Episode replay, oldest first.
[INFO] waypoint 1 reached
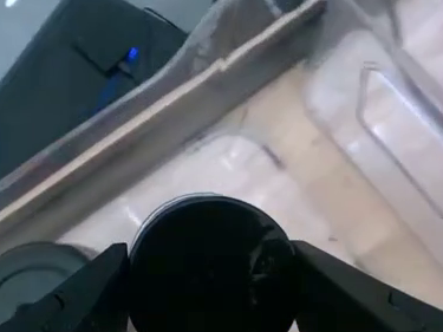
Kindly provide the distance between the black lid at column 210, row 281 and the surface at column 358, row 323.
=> Approximately 0.034 m.
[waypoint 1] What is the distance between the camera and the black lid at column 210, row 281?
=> Approximately 0.092 m.
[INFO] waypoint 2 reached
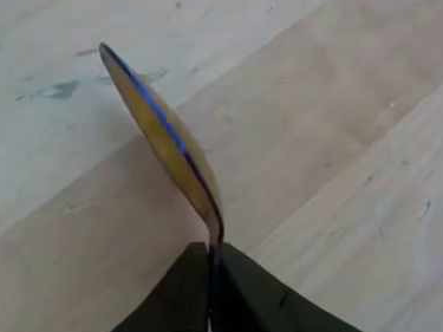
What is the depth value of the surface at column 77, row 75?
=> Approximately 0.099 m.
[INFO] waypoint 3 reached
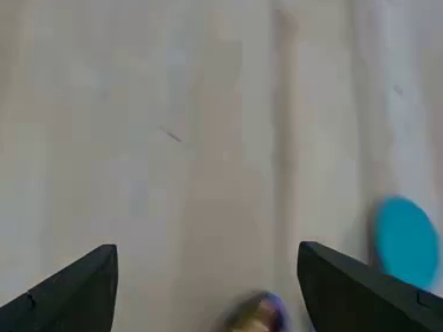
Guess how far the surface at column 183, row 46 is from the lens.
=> Approximately 0.217 m.
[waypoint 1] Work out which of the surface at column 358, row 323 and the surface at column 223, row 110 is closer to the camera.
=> The surface at column 358, row 323.
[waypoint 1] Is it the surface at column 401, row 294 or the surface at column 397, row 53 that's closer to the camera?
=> The surface at column 401, row 294.
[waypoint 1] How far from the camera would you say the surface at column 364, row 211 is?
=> Approximately 0.227 m.
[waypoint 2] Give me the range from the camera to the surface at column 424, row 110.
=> Approximately 0.128 m.
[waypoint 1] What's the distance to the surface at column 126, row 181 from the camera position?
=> Approximately 0.213 m.
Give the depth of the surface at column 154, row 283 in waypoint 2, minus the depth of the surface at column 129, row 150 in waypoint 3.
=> -0.089 m.
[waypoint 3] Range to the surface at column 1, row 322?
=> Approximately 0.057 m.
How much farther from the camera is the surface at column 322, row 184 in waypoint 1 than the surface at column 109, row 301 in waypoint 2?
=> 0.134 m.
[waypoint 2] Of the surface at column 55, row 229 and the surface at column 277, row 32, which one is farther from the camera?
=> The surface at column 277, row 32.
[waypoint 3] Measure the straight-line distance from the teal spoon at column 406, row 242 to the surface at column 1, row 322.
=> Approximately 0.198 m.
